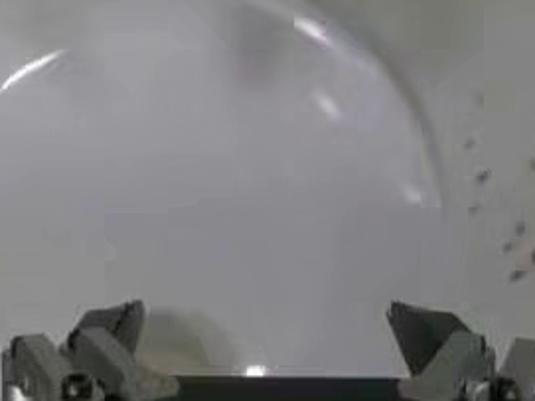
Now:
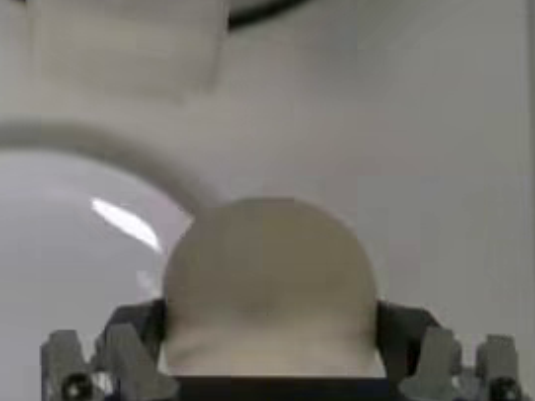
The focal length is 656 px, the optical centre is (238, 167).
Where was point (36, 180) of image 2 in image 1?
out of view
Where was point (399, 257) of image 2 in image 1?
out of view
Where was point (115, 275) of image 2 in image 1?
[268, 115]
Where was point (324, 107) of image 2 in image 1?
out of view
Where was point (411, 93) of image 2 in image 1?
out of view
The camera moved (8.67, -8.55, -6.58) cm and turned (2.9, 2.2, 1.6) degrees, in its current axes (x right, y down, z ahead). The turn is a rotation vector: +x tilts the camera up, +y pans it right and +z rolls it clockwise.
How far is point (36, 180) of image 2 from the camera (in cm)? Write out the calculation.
Same point in image 1: out of view, so can't triangulate
Depth by eye ≈ 43.5 cm
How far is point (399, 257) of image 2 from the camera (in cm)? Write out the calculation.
Same point in image 1: out of view, so can't triangulate
Depth by eye ≈ 49.6 cm
